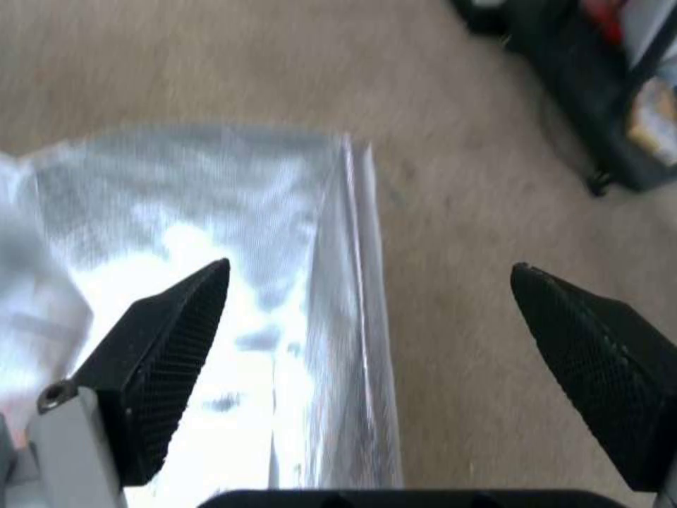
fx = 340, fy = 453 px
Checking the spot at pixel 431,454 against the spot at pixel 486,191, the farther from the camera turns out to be the spot at pixel 486,191.
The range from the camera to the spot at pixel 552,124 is 27.8 inches.
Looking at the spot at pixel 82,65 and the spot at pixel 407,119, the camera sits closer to the spot at pixel 82,65.
